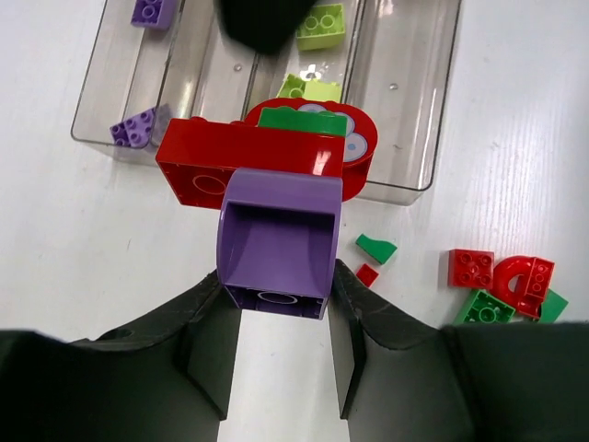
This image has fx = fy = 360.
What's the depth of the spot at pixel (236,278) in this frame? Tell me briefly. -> Roughly 107 millimetres from the viewpoint.
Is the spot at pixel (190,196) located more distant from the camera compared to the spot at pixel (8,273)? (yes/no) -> No.
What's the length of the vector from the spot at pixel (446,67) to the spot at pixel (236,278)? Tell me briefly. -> Around 333 millimetres.
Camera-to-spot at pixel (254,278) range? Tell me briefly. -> Roughly 106 millimetres from the viewpoint.
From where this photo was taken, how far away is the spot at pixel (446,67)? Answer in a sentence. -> Its depth is about 344 millimetres.
